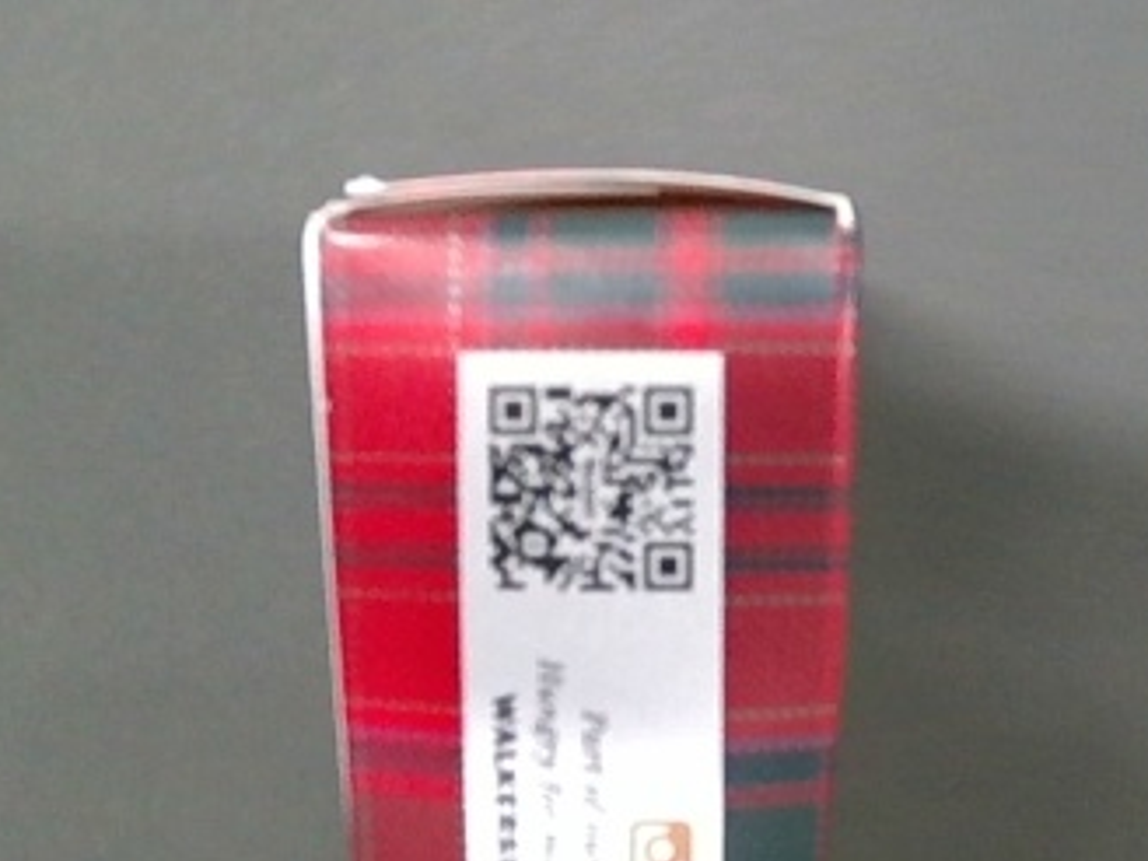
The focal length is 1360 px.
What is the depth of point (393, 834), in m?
0.11
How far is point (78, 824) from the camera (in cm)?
25.7
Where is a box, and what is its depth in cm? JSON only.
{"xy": [582, 372], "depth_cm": 9.9}
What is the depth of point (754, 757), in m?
0.10
